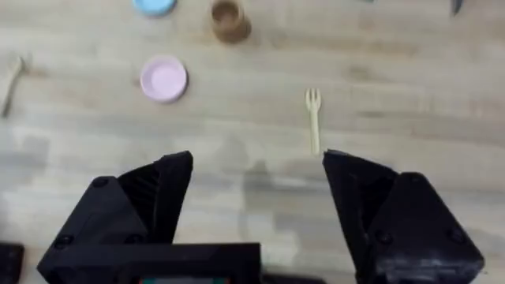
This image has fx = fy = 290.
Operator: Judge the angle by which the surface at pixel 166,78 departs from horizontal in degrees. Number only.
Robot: 3
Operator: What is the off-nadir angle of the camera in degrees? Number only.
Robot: 7
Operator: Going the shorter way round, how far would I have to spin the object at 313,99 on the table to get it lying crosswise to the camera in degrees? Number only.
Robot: 89
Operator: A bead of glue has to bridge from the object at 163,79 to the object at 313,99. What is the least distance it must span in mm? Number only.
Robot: 201
